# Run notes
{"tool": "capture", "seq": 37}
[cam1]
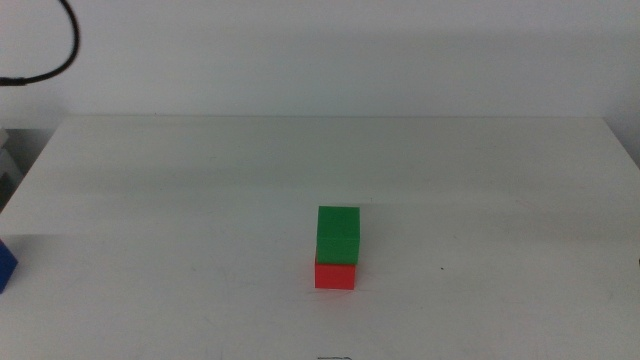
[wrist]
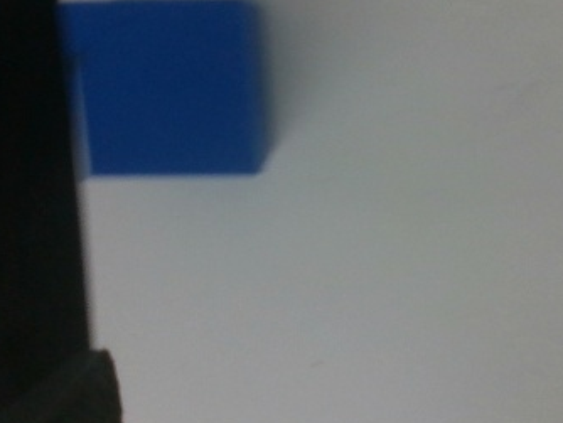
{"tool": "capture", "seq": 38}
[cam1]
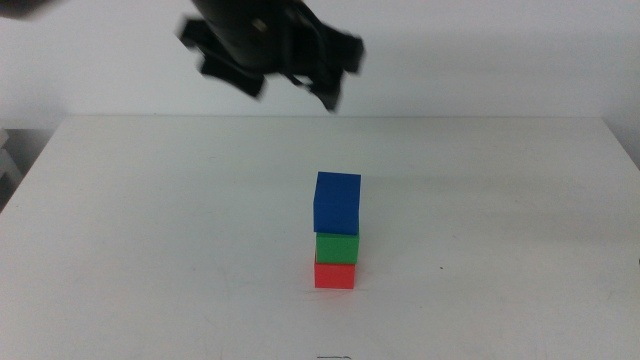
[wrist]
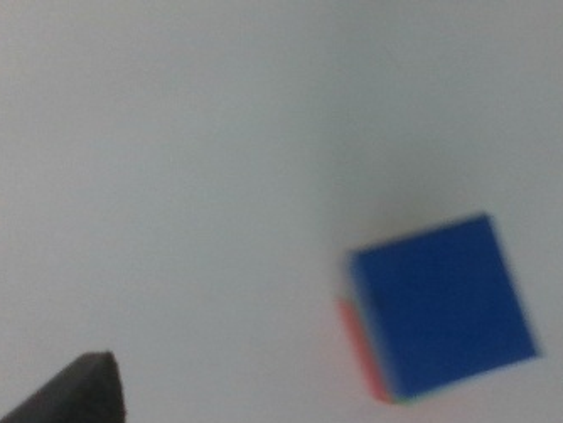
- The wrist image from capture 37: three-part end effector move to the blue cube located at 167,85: 0.048 metres left, then 0.030 metres up, then 0.103 metres forward
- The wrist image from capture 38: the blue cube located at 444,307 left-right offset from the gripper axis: 0.036 metres right
